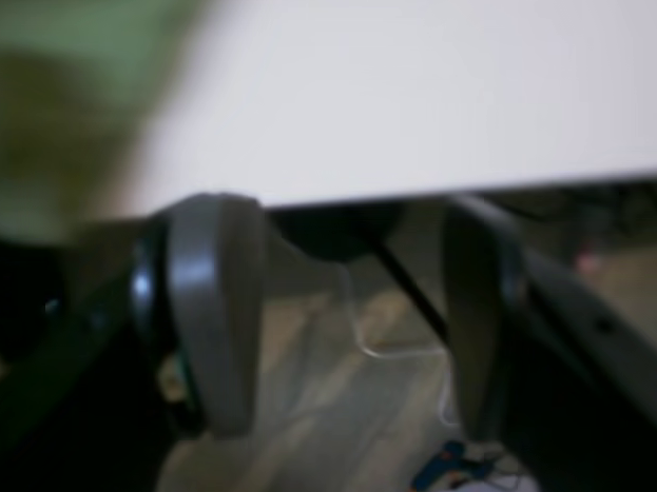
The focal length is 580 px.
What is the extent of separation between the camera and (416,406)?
1303mm

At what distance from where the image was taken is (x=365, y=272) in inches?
43.54

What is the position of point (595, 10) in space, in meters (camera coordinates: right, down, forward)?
(0.067, -0.059, 0.145)

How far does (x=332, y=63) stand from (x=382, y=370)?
1.143 m

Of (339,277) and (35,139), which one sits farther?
(339,277)

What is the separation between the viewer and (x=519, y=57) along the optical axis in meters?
0.145

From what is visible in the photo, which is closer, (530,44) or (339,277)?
(530,44)

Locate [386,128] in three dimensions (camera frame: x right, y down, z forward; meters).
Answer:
(0.015, -0.029, 0.144)

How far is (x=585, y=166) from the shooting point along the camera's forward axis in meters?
0.165

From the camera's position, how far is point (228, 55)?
0.129 m

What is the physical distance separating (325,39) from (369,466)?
4.427 feet

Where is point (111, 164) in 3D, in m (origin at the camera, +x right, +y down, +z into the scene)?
(-0.048, -0.018, 0.133)

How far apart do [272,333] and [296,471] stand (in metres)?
0.391

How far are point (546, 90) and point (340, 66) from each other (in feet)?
0.186

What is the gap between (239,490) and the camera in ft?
4.150

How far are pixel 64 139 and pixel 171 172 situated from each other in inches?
0.90

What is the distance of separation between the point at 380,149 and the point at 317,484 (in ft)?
4.317

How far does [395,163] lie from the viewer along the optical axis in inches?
5.88

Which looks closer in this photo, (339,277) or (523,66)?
(523,66)

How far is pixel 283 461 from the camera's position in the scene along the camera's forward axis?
4.144ft

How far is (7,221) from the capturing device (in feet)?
0.434
